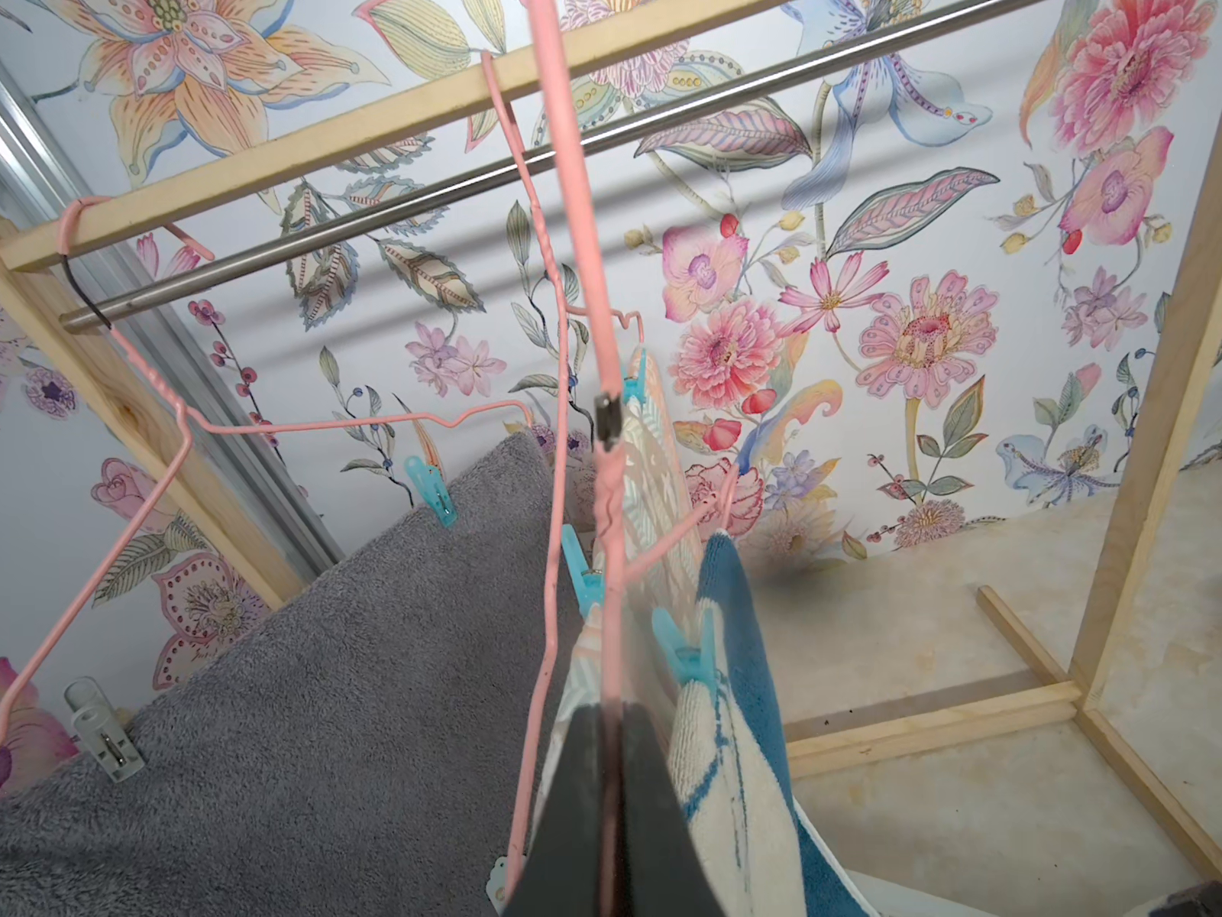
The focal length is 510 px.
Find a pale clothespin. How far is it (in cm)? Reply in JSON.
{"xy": [102, 730], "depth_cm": 26.0}
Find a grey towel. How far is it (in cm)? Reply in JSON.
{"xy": [286, 715], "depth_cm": 34.0}
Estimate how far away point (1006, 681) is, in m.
0.528
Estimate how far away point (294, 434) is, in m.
0.548
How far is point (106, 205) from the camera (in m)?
0.234
